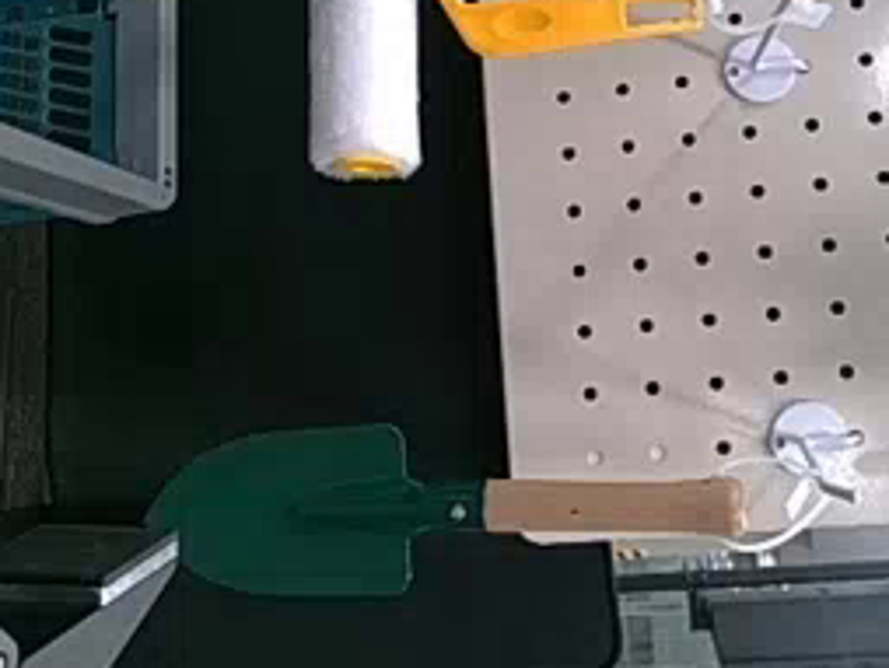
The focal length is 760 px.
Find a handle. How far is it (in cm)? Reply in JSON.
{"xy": [694, 508], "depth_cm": 25.2}
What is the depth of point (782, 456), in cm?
33.5
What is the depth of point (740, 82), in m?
0.36
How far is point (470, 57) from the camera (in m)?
0.41
